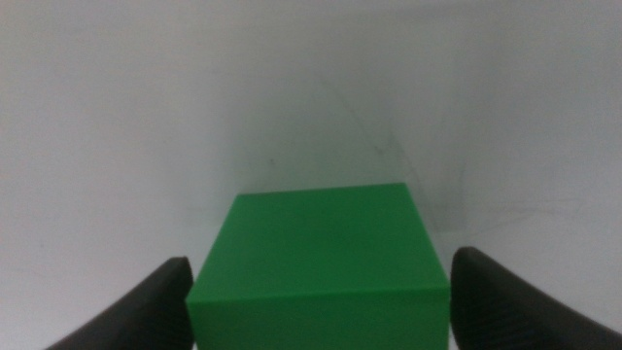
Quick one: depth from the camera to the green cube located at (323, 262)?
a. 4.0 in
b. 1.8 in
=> a.
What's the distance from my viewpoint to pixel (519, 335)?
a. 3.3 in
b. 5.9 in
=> a.
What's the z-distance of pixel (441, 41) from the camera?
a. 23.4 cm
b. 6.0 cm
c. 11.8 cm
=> c.
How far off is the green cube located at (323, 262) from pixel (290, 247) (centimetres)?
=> 1.1 cm
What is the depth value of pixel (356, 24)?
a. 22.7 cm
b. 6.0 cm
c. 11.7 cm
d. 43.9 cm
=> c.
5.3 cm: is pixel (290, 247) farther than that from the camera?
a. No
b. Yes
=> b.
